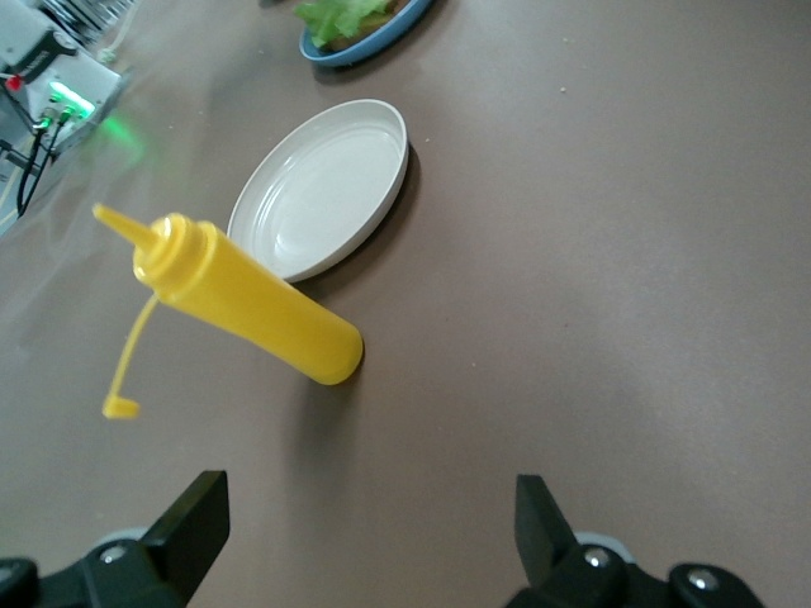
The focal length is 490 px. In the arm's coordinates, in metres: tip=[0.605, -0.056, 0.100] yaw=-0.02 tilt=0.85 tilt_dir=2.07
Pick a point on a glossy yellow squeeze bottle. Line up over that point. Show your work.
Glossy yellow squeeze bottle: pixel (200, 275)
Where the gripper would land: (491, 529)
Error right in the picture ≈ -0.077 m
Error up in the picture ≈ 0.096 m
Picture right, in the arm's axes = (cos(yaw), sin(yaw)) = (cos(-0.02), sin(-0.02)) = (1.000, -0.020)
Picture up, in the arm's axes = (-sin(yaw), cos(yaw)) = (0.020, 1.000)
Move = error right × picture right + error up × picture up = -0.077 × (1.000, -0.020) + 0.096 × (0.020, 1.000) = (-0.075, 0.098) m
Target = tip + move = (0.605, -0.056) + (-0.075, 0.098) = (0.530, 0.042) m
Distance to move = √((-0.075)² + 0.098²) = 0.123 m
Lined up before the move (within 0.02 m)? 0.123 ≥ 0.02, so no
